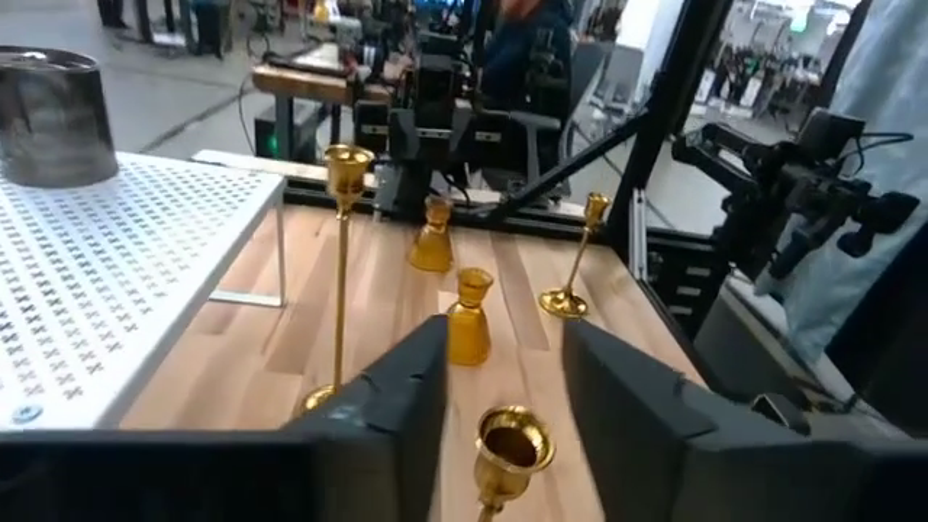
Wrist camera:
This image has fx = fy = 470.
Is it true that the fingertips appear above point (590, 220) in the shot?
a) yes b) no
b) no
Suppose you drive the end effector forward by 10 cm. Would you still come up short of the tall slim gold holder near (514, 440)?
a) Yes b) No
b) No
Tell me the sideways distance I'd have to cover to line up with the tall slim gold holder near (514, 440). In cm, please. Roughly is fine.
right by 1 cm
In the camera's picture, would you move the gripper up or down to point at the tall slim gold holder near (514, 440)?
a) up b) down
b) down
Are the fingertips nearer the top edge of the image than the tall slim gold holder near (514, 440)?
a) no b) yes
b) yes
